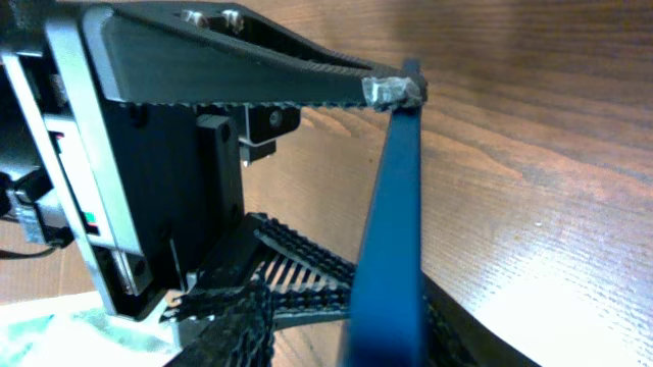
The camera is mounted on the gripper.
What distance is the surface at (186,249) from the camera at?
0.125 metres
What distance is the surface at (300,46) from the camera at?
0.105 metres
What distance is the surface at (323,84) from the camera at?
0.081 metres
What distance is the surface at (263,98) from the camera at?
0.080 metres
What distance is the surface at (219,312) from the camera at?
0.117 metres
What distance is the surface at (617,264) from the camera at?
0.178 metres
